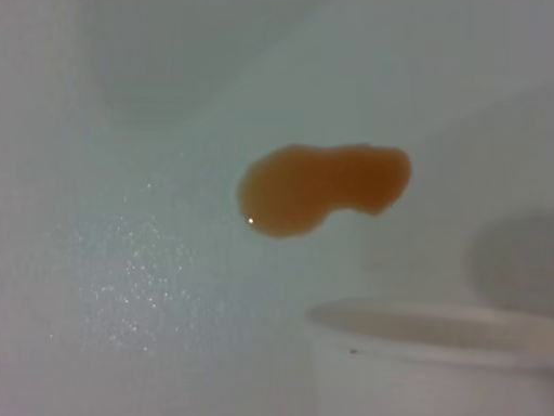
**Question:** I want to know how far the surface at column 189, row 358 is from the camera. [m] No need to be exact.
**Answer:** approx. 0.21 meters

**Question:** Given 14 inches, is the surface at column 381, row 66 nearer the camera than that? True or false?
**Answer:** true

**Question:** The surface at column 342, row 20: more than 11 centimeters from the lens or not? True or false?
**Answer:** true

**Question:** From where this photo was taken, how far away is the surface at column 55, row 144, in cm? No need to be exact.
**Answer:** approx. 21 centimeters

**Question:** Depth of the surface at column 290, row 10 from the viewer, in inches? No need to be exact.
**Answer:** approx. 8 inches

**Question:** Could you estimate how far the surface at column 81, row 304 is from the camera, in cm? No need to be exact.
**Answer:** approx. 21 centimeters

